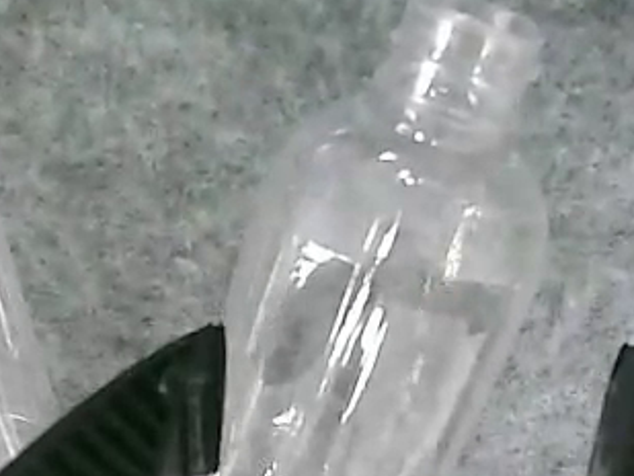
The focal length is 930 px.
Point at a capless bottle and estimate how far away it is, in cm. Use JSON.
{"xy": [368, 335], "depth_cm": 16.5}
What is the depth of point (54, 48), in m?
0.144
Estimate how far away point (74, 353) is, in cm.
17.2
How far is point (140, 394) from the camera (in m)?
0.115
